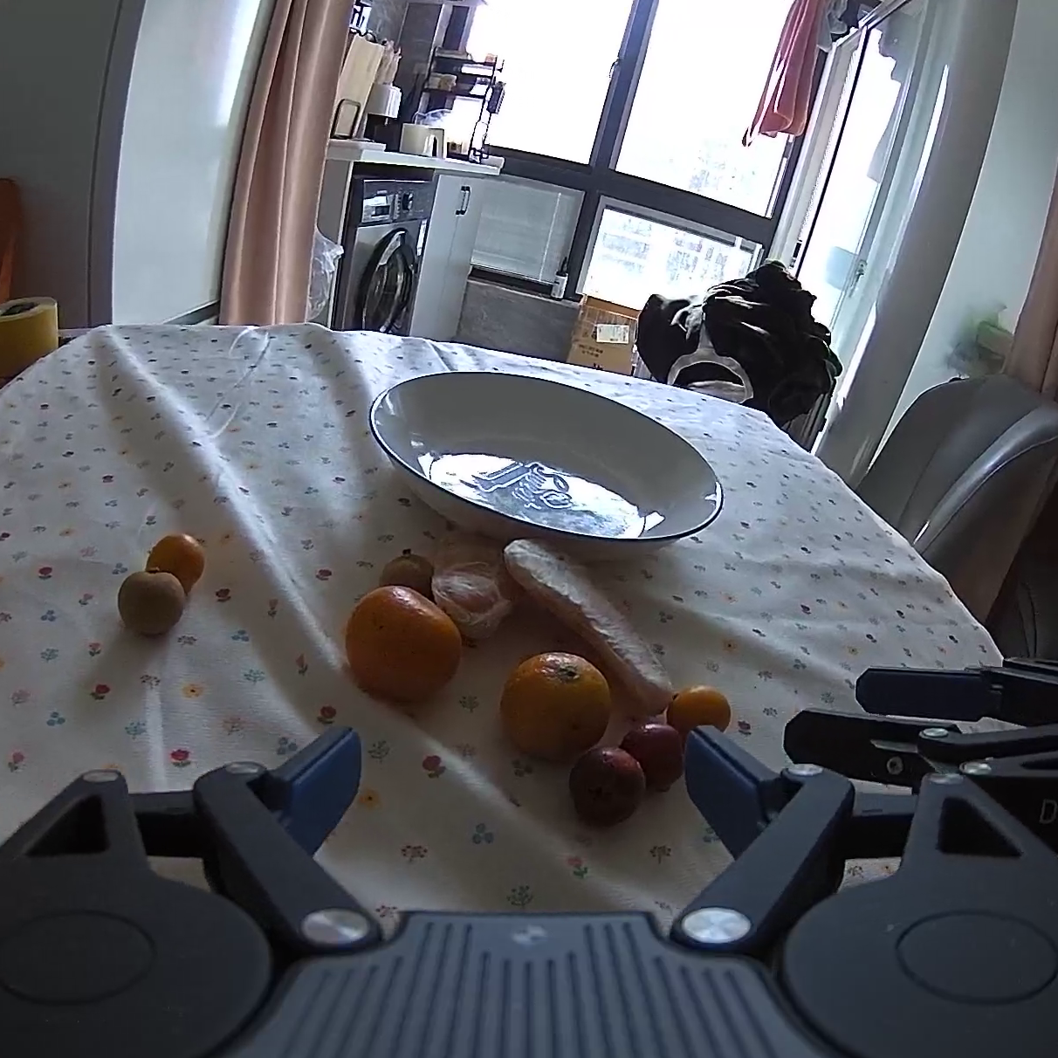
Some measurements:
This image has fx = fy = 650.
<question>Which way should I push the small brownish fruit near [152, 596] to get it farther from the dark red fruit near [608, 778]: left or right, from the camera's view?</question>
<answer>Left.</answer>
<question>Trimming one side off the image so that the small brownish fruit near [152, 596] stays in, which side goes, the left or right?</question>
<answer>Right.</answer>
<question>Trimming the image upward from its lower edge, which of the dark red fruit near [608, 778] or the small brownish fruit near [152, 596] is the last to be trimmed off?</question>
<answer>The small brownish fruit.</answer>
